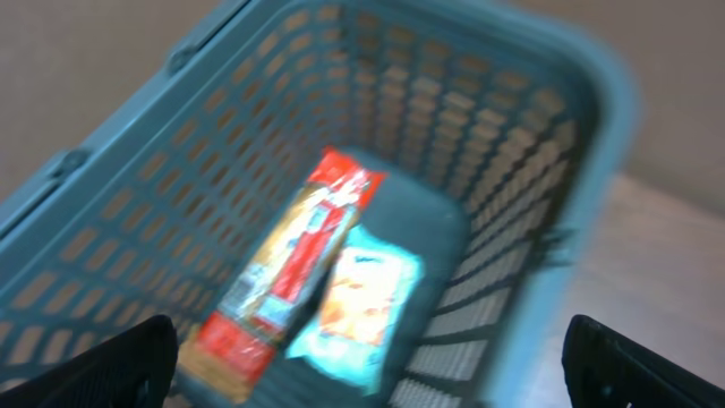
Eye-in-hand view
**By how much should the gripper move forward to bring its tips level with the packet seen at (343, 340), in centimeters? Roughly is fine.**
15 cm

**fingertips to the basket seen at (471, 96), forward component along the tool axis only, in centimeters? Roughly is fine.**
27 cm

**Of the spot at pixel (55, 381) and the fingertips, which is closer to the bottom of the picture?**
The spot at pixel (55, 381)

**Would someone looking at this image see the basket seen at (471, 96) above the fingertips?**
Yes

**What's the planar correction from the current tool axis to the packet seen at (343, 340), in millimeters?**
Left by 16 mm, down by 162 mm

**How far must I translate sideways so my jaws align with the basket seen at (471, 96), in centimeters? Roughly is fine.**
Right by 10 cm

